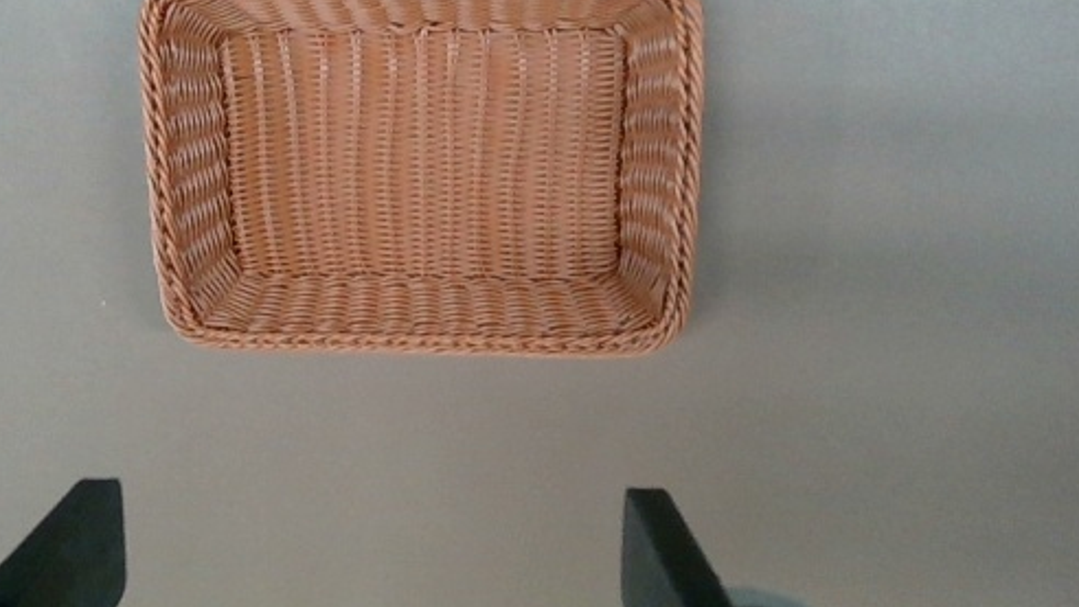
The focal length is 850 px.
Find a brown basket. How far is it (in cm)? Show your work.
Pixel: (409, 158)
Opposite edges: (150, 159), (696, 159)
Span in the image = 696 − 150 = 546 px
Physical span ≈ 34.3 cm
Depth = focal length × physical span ÷ span in the image = 850 × 34.3 ÷ 546 = 53.4 cm
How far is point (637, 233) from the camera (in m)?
0.578
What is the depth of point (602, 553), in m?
0.650
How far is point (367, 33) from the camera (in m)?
0.575
